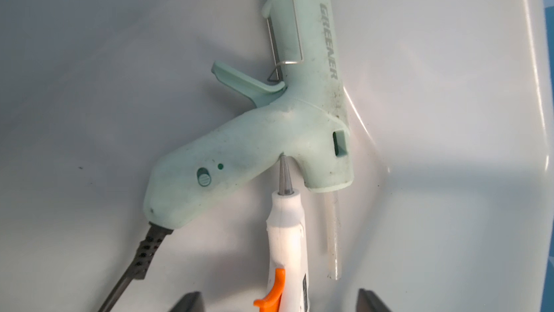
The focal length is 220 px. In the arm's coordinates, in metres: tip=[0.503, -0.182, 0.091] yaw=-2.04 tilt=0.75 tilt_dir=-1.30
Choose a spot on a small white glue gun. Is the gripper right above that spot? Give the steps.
Small white glue gun: at (288, 264)
Going straight down, the gripper lands at: (225, 248)
Error right in the picture ≈ 0.023 m
Error up in the picture ≈ -0.002 m
Picture right, in the arm's axes = (cos(yaw), sin(yaw)) = (cos(-2.04), sin(-2.04)) = (-0.452, -0.892)
Picture up, in the arm's axes = (-sin(yaw), cos(yaw)) = (0.892, -0.452)
Move = error right × picture right + error up × picture up = 0.023 × (-0.452, -0.892) + (-0.002) × (0.892, -0.452) = (-0.012, -0.020) m
New position = tip + move = (0.503, -0.182) + (-0.012, -0.020) = (0.491, -0.202) m
Distance to move = √((-0.012)² + (-0.020)²) = 0.023 m
Lined up (within 0.02 m)? 0.023 ≥ 0.02, so no
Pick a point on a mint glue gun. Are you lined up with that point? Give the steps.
Mint glue gun: at (278, 133)
Going straight down, the gripper lands at: (225, 248)
Error right in the picture ≈ 0.018 m
Error up in the picture ≈ 0.070 m
Picture right, in the arm's axes = (cos(yaw), sin(yaw)) = (cos(-2.04), sin(-2.04)) = (-0.452, -0.892)
Picture up, in the arm's axes = (-sin(yaw), cos(yaw)) = (0.892, -0.452)
Move = error right × picture right + error up × picture up = 0.018 × (-0.452, -0.892) + 0.070 × (0.892, -0.452) = (0.054, -0.048) m
New position = tip + move = (0.503, -0.182) + (0.054, -0.048) = (0.557, -0.230) m
Distance to move = √(0.054² + (-0.048)²) = 0.072 m
Lined up (within 0.02 m)? 0.072 ≥ 0.02, so no
